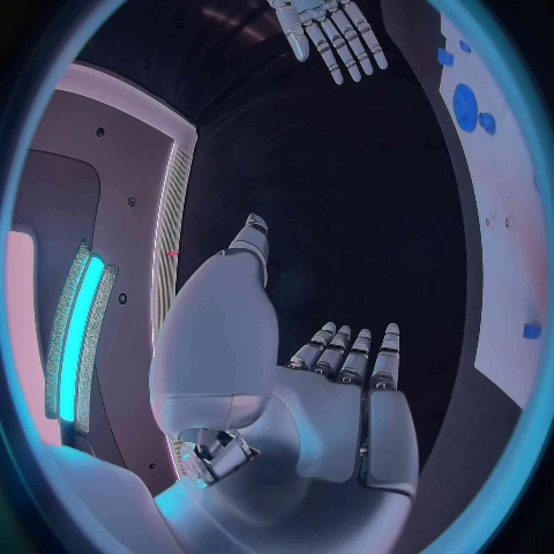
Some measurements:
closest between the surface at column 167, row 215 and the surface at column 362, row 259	surface at column 362, row 259
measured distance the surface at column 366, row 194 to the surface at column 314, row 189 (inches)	9
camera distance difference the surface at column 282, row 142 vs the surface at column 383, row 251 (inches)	10
